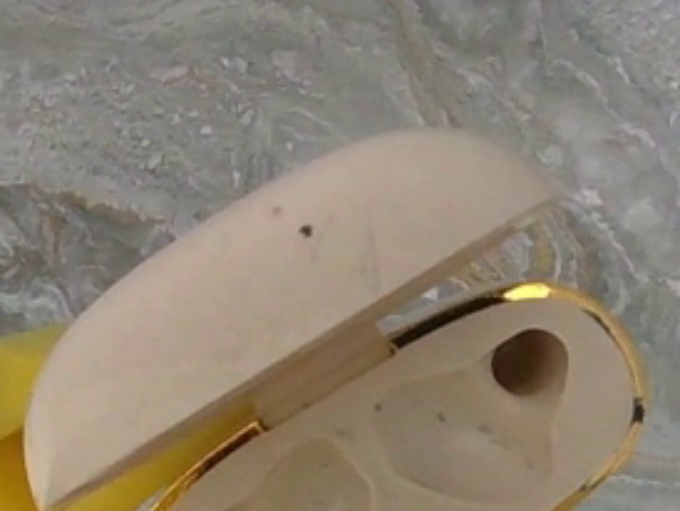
1. whats closer to the camera point (611,177) or the charging case near (440,437)
The nearer one is the charging case near (440,437).
2. From point (378,112), how far is point (366,110)?
Estimated: 0.4 cm.
3. Checking: how far is point (333,35) from my camera right now?
I'd say 29.8 cm.
4. What's the depth of point (435,199) in this frame?
8.0 cm from the camera.
5. Tell me the distance between the camera and point (366,110).
I'd say 29.3 cm.
6. does the camera sit more than 7 cm from point (485,465)
Reply YES or NO.
YES.
7. Measure point (435,199) to the charging case near (440,437), straight line.
My estimate is 2.8 cm.
